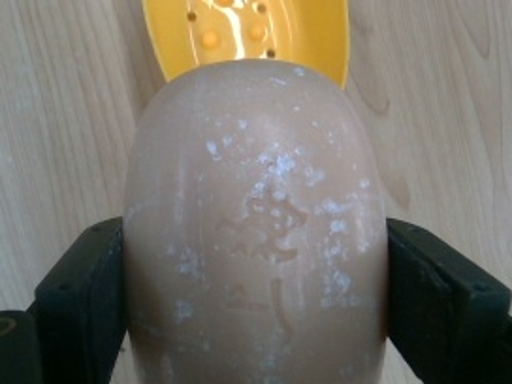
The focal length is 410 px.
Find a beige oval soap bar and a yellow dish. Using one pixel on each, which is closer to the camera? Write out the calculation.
Beige oval soap bar: pixel (255, 224), depth ≈ 7.4 cm
Yellow dish: pixel (204, 32), depth ≈ 19.2 cm
Depths: 7.4 < 19.2
Closer: beige oval soap bar
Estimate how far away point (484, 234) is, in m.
0.220
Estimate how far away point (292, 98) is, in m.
0.080
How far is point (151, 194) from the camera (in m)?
0.080
